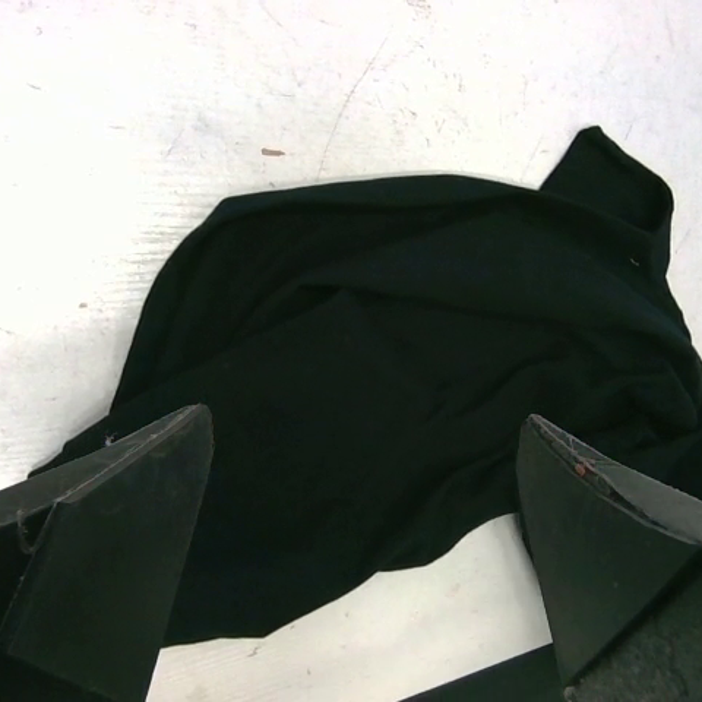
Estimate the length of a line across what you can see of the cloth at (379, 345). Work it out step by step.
Physical size ≈ 23.3 cm
Edges: (336, 185), (436, 558)
Size in pixels = √((436 − 336)² + (558 − 185)²) = 386 px
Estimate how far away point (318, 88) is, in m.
0.32
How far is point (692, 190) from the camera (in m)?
0.45
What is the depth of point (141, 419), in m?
0.28
